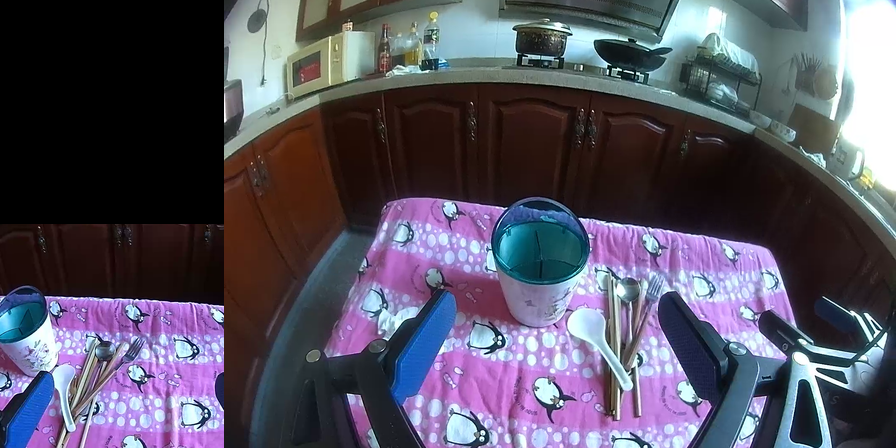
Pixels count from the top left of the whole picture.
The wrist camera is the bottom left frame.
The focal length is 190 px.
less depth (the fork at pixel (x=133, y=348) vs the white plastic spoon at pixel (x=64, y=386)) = The white plastic spoon.
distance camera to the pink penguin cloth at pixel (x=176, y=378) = 0.341 meters.
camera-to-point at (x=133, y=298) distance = 1.091 meters.
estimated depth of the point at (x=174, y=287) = 1.013 meters.
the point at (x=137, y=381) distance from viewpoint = 0.347 meters.
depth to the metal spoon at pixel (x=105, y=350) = 0.379 meters.
